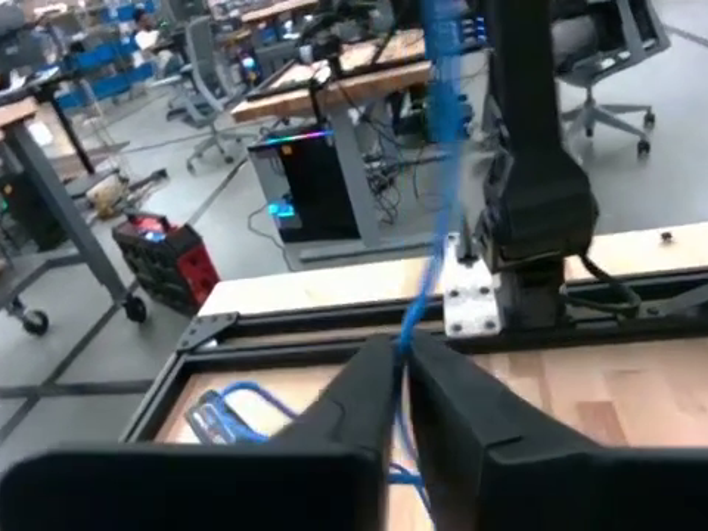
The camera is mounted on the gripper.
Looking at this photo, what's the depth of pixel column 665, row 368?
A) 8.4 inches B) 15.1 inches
B

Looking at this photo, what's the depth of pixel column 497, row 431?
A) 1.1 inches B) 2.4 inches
B

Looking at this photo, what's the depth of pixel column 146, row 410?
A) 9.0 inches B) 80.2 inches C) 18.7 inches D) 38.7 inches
C

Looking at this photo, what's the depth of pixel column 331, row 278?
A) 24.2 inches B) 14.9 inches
A

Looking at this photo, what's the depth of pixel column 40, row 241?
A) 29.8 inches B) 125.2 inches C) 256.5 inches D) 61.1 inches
B

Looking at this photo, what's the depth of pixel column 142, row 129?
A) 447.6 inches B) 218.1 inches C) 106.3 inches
B

